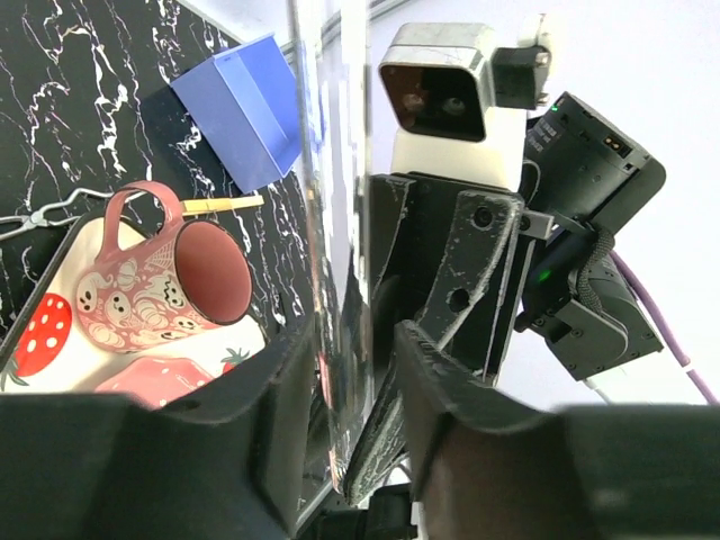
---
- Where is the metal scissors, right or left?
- Left.
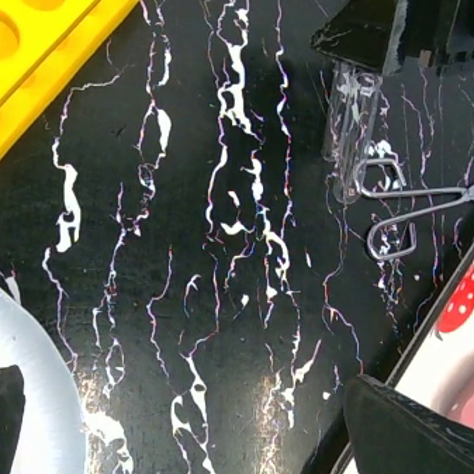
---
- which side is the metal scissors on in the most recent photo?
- Right.
